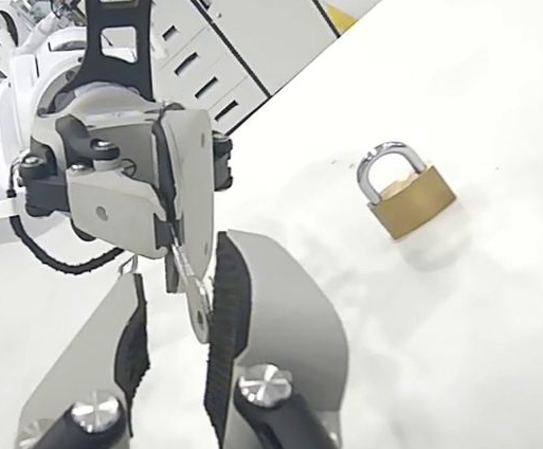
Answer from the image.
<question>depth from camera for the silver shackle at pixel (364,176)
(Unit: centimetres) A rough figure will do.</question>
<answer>The depth is 35 centimetres.</answer>
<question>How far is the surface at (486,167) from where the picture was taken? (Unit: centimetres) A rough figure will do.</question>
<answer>Its depth is about 35 centimetres.</answer>
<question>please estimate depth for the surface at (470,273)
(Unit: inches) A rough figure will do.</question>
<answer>12 inches or so.</answer>
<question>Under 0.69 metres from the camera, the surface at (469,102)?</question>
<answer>Yep</answer>
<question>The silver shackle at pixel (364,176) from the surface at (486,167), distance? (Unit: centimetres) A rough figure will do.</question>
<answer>They're about 7 centimetres apart.</answer>
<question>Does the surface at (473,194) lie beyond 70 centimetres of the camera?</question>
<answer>Nope</answer>
